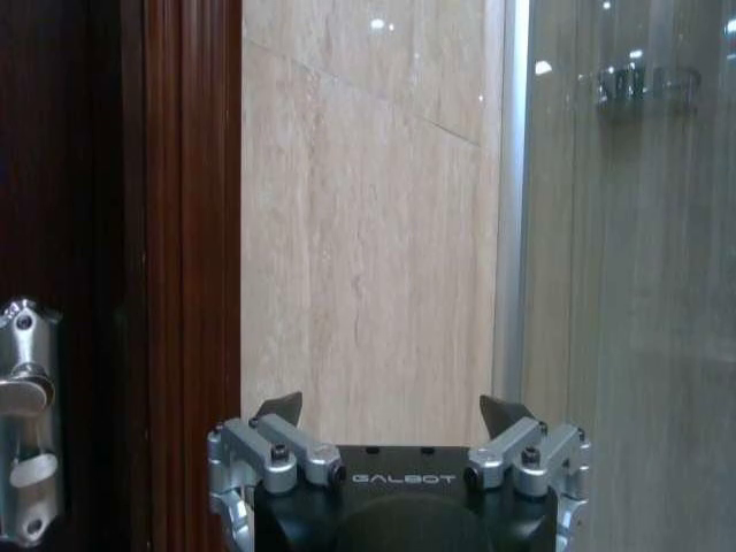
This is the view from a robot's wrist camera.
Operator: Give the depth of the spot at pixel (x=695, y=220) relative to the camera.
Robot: about 49.2 centimetres
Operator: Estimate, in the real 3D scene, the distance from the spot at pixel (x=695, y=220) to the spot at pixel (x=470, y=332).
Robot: about 31.5 centimetres
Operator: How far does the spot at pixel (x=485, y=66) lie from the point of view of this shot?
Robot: about 59.1 centimetres
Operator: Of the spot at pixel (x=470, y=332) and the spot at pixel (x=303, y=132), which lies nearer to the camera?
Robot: the spot at pixel (x=303, y=132)
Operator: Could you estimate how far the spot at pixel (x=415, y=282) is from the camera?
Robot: about 48.0 centimetres
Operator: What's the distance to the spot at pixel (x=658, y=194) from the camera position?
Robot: about 51.8 centimetres
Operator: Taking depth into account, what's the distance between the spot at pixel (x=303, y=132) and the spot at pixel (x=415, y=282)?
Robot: about 20.6 centimetres
